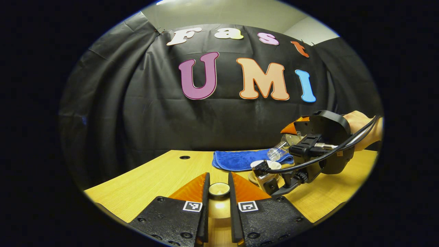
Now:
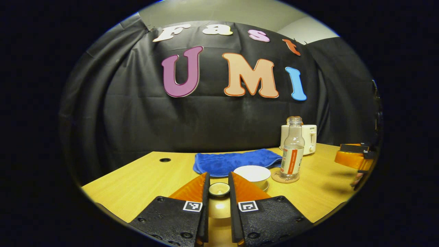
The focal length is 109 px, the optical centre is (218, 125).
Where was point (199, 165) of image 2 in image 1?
[218, 161]
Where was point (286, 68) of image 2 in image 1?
[295, 71]
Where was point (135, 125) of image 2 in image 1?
[155, 125]
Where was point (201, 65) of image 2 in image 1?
[217, 69]
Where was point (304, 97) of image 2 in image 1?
[314, 99]
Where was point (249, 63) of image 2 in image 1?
[261, 67]
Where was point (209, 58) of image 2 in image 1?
[224, 63]
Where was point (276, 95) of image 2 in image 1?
[287, 97]
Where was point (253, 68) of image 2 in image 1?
[265, 72]
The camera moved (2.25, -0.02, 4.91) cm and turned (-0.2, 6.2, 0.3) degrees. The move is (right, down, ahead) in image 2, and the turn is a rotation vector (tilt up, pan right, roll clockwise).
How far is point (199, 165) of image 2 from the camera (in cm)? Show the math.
Match in image 1: (218, 161)
Lens distortion: too large to triangulate
Depth by eye ~ 33.8 cm
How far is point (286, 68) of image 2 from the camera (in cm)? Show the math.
Match in image 1: (295, 71)
Lens distortion: too large to triangulate
Depth by eye ~ 55.2 cm
